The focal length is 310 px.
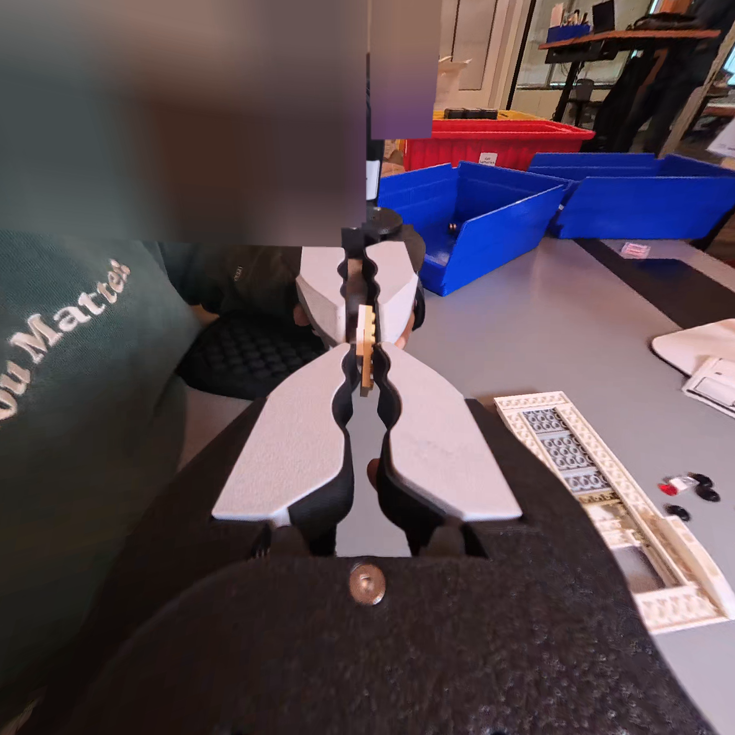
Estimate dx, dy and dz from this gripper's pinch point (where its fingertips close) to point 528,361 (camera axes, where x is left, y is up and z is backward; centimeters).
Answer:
(-17.1, -0.2, -18.2)

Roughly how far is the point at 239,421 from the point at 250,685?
5.8cm

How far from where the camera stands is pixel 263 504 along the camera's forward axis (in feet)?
0.21

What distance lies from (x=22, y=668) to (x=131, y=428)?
11.9 centimetres

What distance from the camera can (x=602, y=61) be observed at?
4.20 m

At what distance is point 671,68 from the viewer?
2271 mm

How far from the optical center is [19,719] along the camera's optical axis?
5.64 inches

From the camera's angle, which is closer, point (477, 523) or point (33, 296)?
point (477, 523)

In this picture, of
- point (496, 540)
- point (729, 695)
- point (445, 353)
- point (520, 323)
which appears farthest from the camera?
point (520, 323)

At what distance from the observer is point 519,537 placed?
2.35 inches

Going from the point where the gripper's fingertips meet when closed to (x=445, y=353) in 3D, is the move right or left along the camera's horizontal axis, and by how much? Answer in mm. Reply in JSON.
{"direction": "right", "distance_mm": 86}

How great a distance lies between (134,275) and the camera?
225 mm

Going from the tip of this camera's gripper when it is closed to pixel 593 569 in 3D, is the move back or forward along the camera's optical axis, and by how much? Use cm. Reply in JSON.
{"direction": "back", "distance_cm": 8.9}

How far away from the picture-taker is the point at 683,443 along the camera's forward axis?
254mm

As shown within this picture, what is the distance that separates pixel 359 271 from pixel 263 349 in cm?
14.4

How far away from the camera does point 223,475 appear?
7.1 centimetres

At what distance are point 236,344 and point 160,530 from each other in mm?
277

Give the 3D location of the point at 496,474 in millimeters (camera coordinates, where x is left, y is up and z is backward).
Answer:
(-30, -25, -72)

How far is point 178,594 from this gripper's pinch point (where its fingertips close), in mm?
108

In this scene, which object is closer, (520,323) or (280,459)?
(280,459)

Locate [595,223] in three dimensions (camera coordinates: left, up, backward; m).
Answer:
(-0.405, 0.256, -0.548)

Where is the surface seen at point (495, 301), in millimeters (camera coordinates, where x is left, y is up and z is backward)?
(-171, 88, -413)

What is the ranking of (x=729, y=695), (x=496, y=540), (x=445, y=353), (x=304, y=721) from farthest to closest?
1. (x=445, y=353)
2. (x=729, y=695)
3. (x=496, y=540)
4. (x=304, y=721)

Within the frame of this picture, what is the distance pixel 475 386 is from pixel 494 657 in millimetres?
273

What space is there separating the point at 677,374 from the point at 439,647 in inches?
16.01

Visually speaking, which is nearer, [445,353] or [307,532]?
[307,532]

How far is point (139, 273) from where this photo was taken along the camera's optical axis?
0.23m
